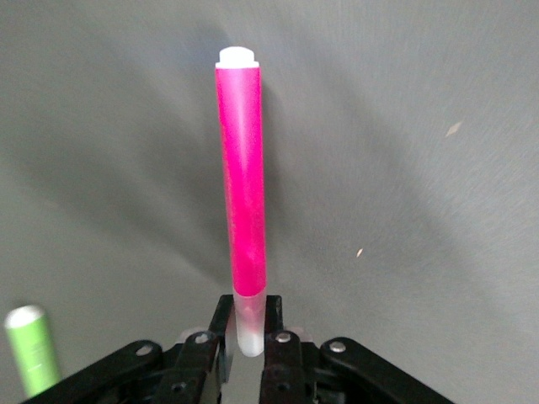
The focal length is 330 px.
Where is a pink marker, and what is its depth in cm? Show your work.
Position in the image: (242, 185)
Edges: (225, 202), (263, 201)
Span in the image = √((263 − 225)² + (202 − 201)²) = 38 px
Physical span ≈ 1.4 cm
Depth = focal length × physical span ÷ span in the image = 330 × 1.4 ÷ 38 = 12.2 cm
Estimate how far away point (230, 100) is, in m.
0.106
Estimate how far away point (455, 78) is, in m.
0.132
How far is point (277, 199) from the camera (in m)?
0.163
